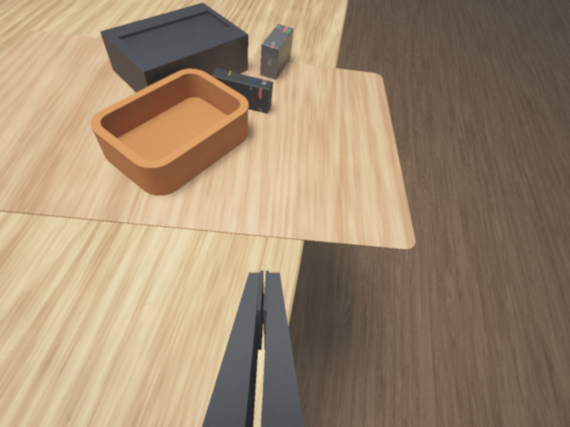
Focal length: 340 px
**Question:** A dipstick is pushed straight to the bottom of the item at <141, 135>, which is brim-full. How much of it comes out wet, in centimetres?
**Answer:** 2.8

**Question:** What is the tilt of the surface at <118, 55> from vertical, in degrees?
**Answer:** 0

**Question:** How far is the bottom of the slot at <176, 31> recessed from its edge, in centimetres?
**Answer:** 0.3

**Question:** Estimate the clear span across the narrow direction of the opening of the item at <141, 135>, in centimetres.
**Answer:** 7.3

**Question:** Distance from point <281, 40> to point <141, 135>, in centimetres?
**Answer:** 18.9

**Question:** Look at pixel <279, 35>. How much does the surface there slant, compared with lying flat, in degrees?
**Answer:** 0

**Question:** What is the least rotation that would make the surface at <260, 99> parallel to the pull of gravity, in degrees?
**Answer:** 0

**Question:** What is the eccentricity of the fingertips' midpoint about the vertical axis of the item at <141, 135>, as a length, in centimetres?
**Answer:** 21.9

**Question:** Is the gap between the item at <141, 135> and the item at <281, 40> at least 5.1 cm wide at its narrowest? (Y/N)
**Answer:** Y

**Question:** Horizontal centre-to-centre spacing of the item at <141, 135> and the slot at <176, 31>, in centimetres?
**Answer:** 12.0

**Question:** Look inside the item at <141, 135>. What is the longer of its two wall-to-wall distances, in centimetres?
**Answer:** 10.8

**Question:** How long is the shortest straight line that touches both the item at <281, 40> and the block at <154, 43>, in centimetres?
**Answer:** 1.7

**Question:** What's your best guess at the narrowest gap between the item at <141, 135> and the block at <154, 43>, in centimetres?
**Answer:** 0.6

